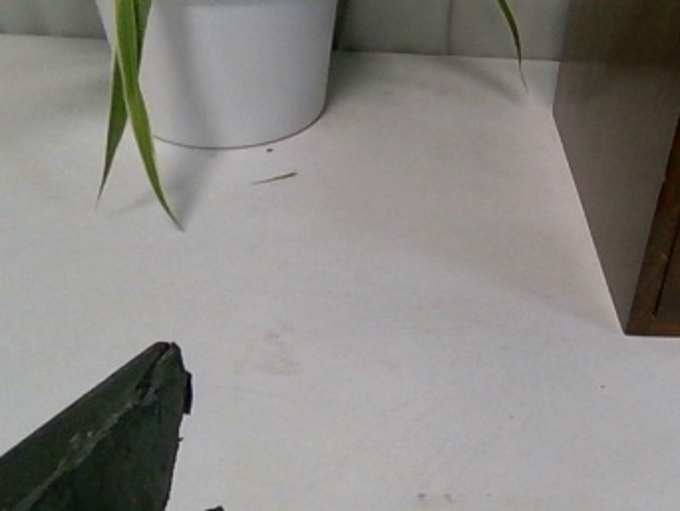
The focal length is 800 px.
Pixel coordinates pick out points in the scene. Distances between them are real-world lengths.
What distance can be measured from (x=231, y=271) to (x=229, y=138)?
0.14m

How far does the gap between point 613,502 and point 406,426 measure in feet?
0.31

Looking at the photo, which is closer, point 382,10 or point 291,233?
point 291,233

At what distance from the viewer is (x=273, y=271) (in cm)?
45.2

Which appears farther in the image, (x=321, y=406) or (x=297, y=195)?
(x=297, y=195)

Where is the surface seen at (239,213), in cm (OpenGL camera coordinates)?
(-6.1, 2.6, -49.9)

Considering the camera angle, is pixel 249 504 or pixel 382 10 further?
pixel 382 10

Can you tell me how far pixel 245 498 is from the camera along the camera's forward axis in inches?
12.93

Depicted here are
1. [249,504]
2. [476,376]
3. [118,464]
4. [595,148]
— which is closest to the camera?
[118,464]

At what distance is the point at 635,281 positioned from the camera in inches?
14.88

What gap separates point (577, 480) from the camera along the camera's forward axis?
329 millimetres

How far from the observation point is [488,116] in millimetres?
607

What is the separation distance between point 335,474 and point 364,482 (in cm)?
1.3

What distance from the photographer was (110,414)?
0.09 m

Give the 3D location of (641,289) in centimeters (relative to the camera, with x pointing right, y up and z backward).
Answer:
(14.8, -1.7, -37.8)

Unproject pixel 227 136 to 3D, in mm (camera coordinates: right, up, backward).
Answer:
(-76, 82, -555)

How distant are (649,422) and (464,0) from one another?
421 millimetres

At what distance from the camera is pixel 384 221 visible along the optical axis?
49.1 centimetres

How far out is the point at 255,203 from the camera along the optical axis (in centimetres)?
50.8

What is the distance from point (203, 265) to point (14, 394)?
0.12 metres

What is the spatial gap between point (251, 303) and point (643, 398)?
205mm

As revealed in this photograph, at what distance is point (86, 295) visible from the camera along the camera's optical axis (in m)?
0.44

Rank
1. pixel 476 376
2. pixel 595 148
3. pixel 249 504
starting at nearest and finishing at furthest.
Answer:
pixel 249 504, pixel 476 376, pixel 595 148
